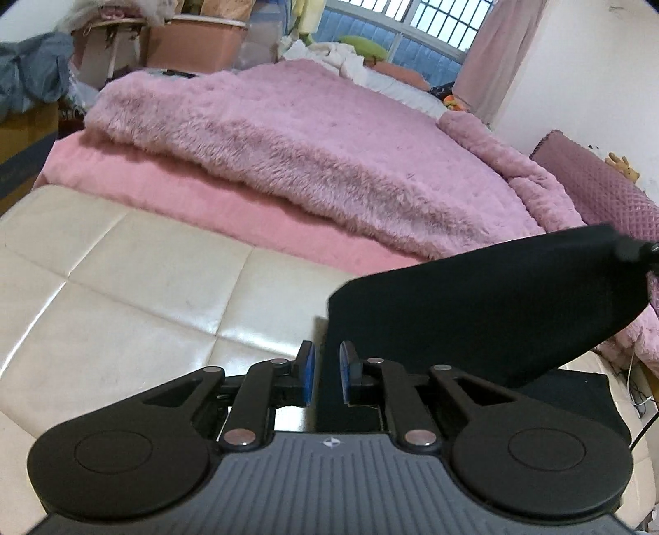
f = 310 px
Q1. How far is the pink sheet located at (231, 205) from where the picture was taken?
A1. about 0.422 meters

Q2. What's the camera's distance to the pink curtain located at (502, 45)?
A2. about 1.462 meters

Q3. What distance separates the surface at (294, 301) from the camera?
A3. about 0.355 meters

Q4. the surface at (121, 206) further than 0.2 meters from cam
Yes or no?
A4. yes

